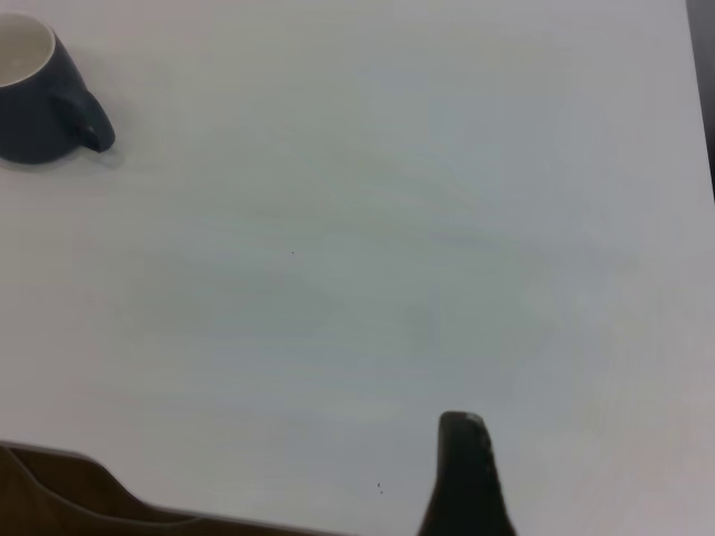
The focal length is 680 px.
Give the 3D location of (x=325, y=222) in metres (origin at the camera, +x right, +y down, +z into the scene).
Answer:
(-0.021, -0.041, 0.547)

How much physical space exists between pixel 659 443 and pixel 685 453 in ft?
0.06

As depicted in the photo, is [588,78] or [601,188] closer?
[601,188]

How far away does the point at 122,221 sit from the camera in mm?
538

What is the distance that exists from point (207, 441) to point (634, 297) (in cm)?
33.7

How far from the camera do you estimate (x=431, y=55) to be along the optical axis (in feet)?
2.11

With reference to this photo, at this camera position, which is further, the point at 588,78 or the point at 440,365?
the point at 588,78

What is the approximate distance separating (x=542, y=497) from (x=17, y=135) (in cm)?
46.0

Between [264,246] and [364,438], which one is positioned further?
[264,246]

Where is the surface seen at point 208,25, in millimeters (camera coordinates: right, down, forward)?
(-135, -235, 645)

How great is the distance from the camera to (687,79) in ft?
2.12

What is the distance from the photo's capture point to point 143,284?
20.19 inches

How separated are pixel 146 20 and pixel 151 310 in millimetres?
304

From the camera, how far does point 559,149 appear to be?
59.6cm

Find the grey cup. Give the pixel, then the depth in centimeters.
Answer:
(35, 106), 49.9 centimeters

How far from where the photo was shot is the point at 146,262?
0.52m

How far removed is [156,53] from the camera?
62.5 cm

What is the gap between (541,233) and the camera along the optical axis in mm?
554
